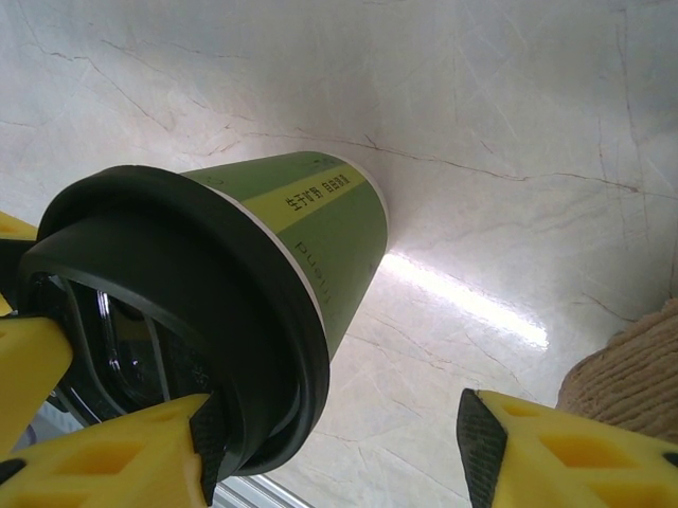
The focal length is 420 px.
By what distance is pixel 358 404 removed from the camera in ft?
0.79

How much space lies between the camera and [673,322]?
4.44 inches

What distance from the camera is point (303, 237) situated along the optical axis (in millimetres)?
106

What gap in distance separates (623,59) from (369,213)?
96 mm

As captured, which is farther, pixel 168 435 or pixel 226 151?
pixel 226 151

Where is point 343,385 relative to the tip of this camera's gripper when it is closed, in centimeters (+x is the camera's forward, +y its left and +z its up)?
(14.7, -0.4, -4.0)

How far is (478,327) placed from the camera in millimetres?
191

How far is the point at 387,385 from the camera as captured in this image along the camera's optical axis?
22.6 centimetres

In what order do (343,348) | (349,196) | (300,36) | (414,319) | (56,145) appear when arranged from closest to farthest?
(349,196) < (300,36) < (414,319) < (343,348) < (56,145)

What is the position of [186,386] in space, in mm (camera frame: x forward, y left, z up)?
(95, 34, -30)

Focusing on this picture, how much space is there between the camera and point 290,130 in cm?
19.0

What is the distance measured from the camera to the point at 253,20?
17.6cm

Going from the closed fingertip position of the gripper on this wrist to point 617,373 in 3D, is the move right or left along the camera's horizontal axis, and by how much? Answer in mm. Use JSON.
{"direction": "right", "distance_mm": 78}

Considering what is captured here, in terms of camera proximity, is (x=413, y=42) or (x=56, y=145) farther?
(x=56, y=145)

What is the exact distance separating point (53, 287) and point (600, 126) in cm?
17.2

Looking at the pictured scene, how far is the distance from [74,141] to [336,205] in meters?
0.20

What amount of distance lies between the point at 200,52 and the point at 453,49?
0.377 ft

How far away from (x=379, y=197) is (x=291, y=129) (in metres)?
0.05

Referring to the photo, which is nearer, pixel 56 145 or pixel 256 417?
pixel 256 417

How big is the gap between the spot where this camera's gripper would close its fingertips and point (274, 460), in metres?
0.03

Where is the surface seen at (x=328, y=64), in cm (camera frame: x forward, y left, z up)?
(17.1, 0.2, 7.9)

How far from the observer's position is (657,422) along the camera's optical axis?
9.4 cm

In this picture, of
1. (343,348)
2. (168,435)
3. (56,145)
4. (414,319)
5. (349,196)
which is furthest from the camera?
(56,145)

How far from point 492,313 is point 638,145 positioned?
0.09 metres

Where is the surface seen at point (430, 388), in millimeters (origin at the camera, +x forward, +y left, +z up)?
(215, -50, -69)

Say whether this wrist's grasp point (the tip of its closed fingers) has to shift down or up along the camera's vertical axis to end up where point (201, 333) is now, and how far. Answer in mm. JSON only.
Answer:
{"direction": "up", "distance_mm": 20}

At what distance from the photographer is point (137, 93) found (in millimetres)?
216
